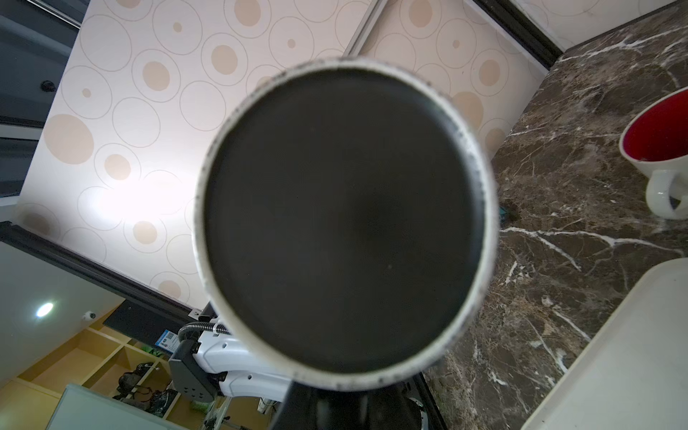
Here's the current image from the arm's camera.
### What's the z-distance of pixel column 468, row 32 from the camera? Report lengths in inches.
It's 23.4 inches away.

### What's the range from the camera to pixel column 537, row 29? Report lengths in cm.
Maybe 56.9 centimetres.

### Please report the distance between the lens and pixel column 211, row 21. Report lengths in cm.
Maybe 54.0 centimetres.

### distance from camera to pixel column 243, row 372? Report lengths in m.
About 0.338 metres from the camera.

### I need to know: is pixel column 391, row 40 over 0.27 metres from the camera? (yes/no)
yes

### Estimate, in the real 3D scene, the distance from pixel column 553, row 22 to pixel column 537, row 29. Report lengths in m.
The distance is about 0.032 metres.

